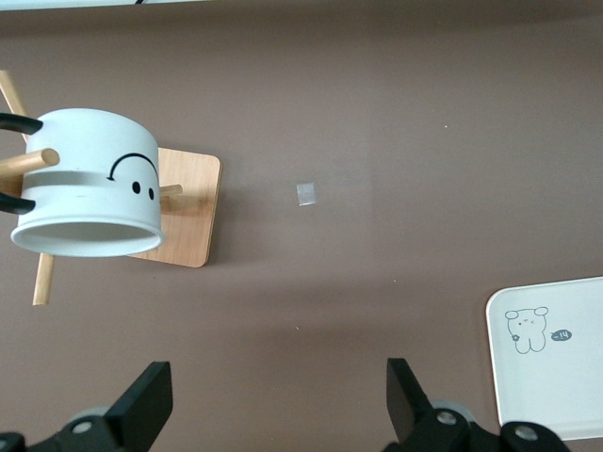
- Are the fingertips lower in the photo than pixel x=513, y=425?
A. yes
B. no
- B.
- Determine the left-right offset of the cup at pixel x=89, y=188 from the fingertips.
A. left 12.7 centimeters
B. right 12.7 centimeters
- A.
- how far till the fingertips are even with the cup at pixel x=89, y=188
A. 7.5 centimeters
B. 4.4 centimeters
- A.
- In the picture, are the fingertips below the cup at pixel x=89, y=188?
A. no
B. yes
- B.
